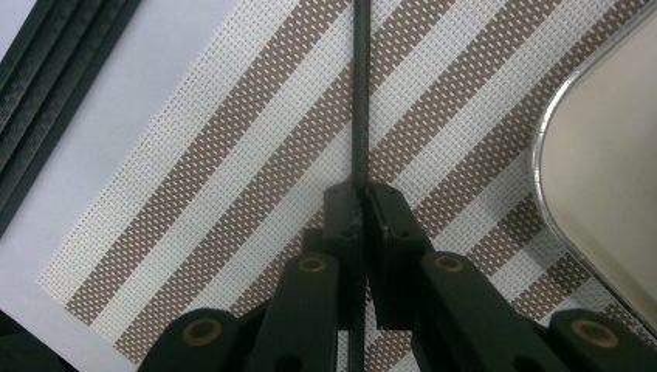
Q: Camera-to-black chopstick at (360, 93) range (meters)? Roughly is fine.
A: 0.10 m
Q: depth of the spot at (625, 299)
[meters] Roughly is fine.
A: 0.10 m
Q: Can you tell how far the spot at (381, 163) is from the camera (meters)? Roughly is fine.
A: 0.10 m
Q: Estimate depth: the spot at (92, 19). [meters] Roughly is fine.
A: 0.10 m
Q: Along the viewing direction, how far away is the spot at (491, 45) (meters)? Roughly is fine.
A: 0.10 m
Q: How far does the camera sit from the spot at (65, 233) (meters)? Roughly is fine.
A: 0.12 m
